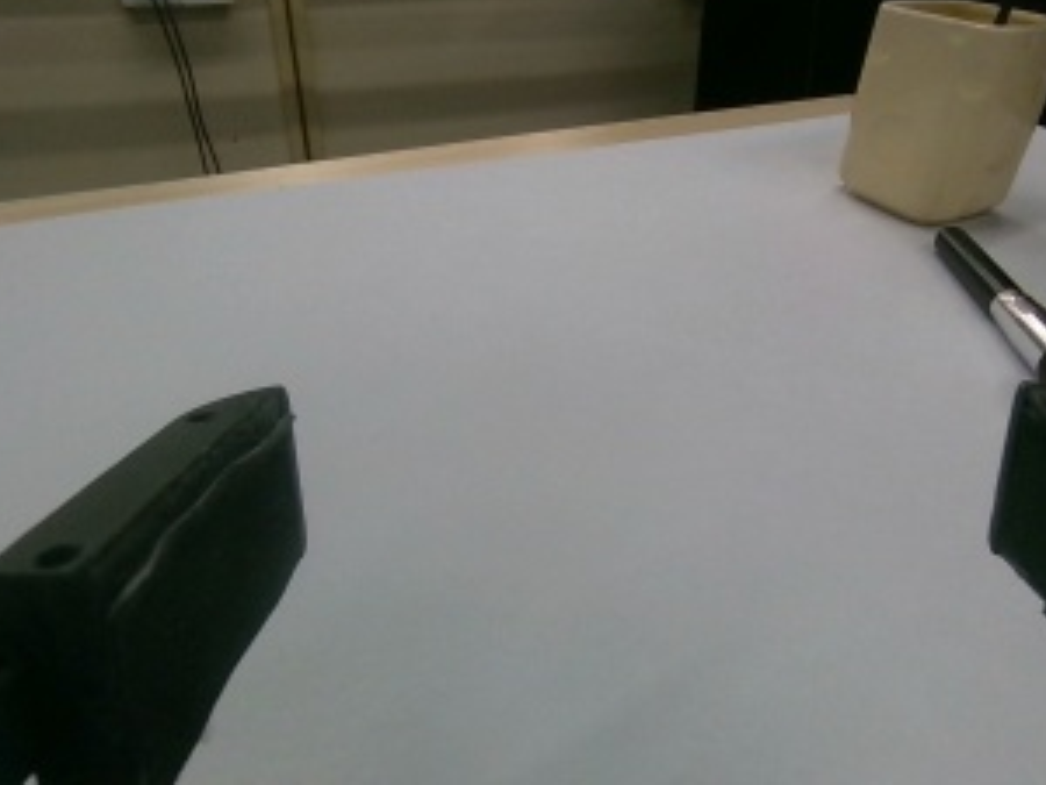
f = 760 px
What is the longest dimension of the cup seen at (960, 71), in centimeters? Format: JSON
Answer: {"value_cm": 13.8}
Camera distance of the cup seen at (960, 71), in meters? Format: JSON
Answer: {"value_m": 0.388}
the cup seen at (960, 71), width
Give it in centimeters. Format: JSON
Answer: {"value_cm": 9.7}
